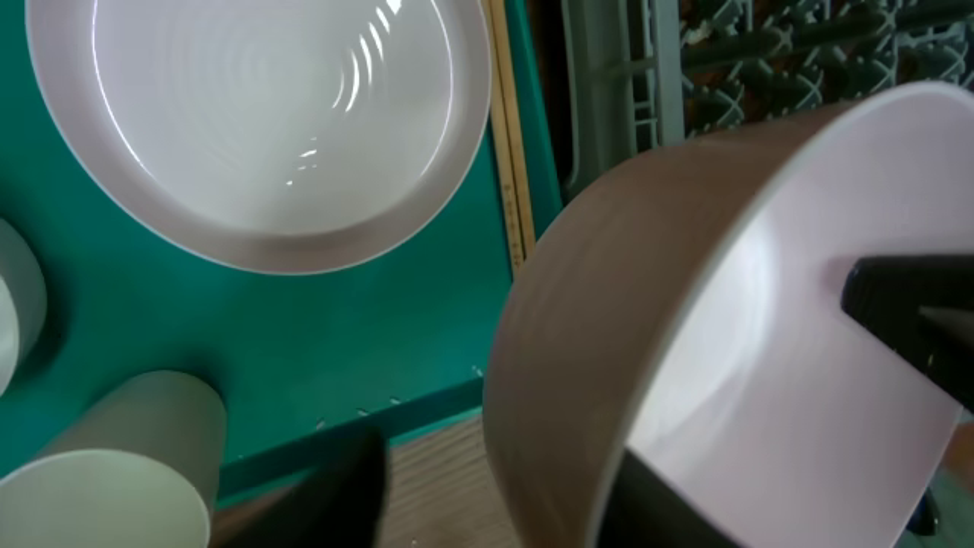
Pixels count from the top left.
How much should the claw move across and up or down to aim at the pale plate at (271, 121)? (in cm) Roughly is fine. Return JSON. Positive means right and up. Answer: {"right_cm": -10, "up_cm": 4}
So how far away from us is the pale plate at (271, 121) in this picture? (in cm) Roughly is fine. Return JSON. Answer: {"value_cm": 23}
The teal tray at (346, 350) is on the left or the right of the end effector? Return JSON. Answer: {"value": "left"}
